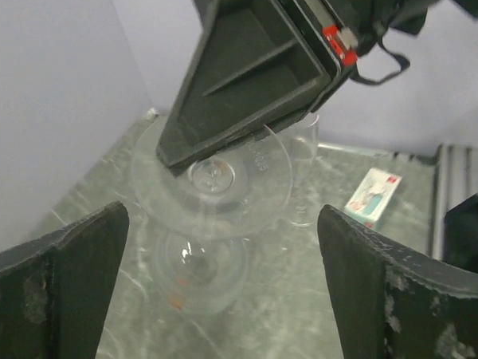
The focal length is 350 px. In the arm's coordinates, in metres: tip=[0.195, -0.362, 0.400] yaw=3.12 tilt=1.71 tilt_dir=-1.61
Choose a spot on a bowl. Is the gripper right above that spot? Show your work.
Bowl: at (205, 274)
Where the gripper would land: (226, 231)
Gap right in the picture ≈ -0.094 m
Gap up in the picture ≈ 0.196 m, ignoring height (the point only appears below the landing spot because of the viewpoint)
Picture right, in the arm's axes = (cos(yaw), sin(yaw)) = (cos(3.12), sin(3.12)) = (-1.000, 0.022)
Picture up, in the arm's axes = (-sin(yaw), cos(yaw)) = (-0.022, -1.000)
Move = gap right × picture right + gap up × picture up = -0.094 × (-1.000, 0.022) + 0.196 × (-0.022, -1.000) = (0.090, -0.198) m
New position = tip + move = (0.195, -0.362) + (0.090, -0.198) = (0.285, -0.560) m
Distance to move = √(0.090² + (-0.198)²) = 0.217 m
Lined up (within 0.02 m)? 0.217 ≥ 0.02, so no
